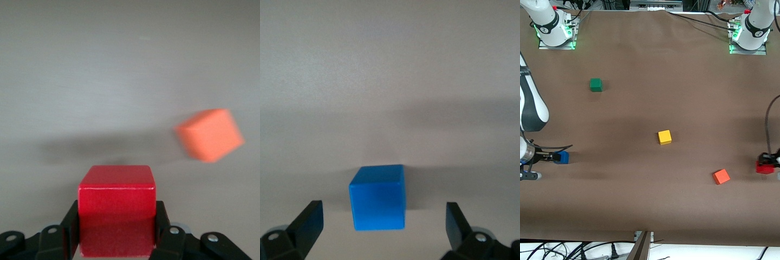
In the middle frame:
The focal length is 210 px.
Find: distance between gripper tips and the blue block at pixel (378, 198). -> 1.5in.
